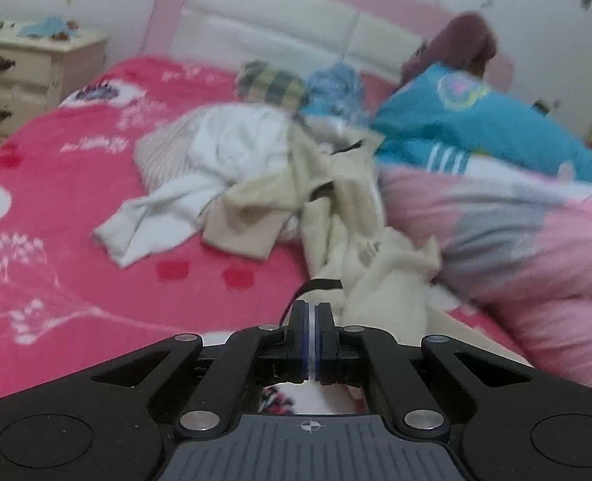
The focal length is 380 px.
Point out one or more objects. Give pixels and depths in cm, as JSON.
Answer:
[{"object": "white garment", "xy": [190, 188], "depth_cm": 56.9}, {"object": "pink-and-white headboard", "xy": [270, 11], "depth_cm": 113.2}, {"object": "cream nightstand", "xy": [16, 70], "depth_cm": 89.5}, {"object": "pink floral cover", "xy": [32, 213], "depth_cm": 43.9}, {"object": "cream garment", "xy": [356, 213], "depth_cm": 56.2}]

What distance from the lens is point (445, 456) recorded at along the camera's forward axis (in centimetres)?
5.1

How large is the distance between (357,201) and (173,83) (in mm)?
766

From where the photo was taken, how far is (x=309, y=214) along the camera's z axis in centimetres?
56.6

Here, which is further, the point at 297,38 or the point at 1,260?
the point at 297,38

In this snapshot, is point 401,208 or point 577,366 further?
point 401,208

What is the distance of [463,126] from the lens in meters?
0.638

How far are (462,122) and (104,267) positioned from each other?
25.32 inches

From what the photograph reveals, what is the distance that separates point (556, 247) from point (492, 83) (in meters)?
1.144

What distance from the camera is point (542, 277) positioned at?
46.4 cm

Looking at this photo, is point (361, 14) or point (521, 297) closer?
point (521, 297)

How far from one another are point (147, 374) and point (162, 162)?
0.604 metres

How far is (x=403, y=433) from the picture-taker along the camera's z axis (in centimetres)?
5.9

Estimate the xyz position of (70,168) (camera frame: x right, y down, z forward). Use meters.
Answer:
(-0.381, -0.115, 0.551)

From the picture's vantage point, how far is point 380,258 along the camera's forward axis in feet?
1.534

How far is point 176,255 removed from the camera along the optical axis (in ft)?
1.608

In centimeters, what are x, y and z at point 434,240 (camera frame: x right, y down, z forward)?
(21.6, 0.1, 56.5)

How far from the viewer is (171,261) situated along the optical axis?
0.478 metres
